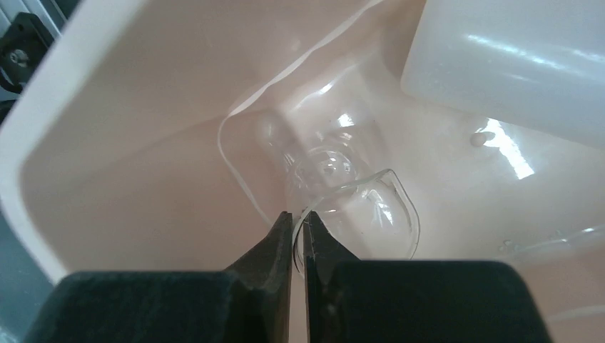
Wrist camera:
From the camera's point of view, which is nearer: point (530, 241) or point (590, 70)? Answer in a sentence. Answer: I'd say point (590, 70).
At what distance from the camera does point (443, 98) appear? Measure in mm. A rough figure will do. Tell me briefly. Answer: Maybe 156 millimeters.
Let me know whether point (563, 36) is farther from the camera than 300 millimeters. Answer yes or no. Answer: no
